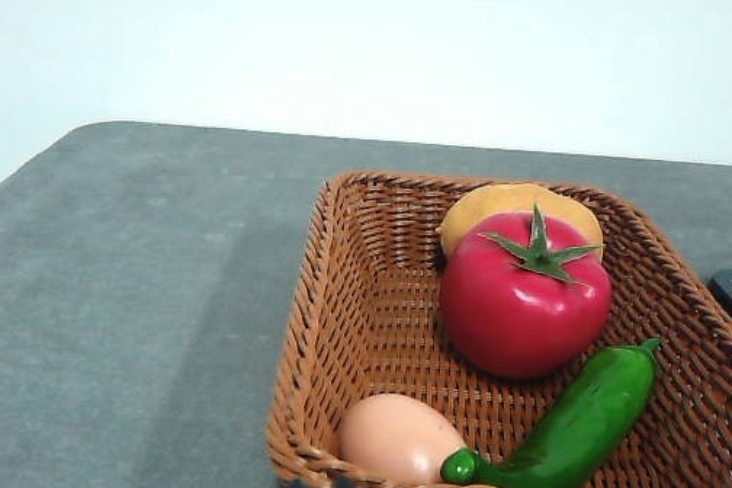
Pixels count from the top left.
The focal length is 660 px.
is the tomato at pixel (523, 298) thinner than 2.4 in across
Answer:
No
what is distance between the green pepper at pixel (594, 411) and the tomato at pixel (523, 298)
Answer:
Estimated: 0.057 m.
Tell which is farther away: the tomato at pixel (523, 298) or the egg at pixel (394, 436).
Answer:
the tomato
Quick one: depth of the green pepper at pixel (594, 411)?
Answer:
The camera is 0.276 m from the green pepper at pixel (594, 411).
